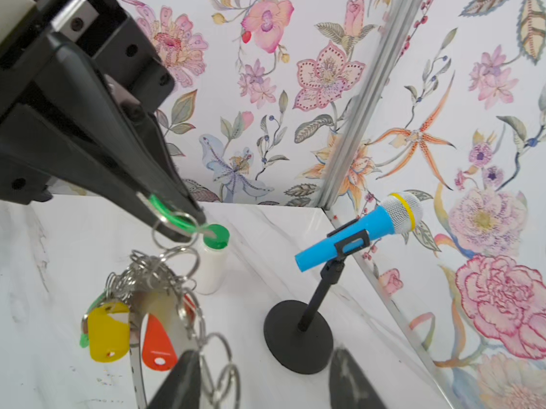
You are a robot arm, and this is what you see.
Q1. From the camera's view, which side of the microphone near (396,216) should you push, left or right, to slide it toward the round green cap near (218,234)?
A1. Right.

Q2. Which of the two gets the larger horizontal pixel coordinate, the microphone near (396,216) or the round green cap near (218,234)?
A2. The microphone.

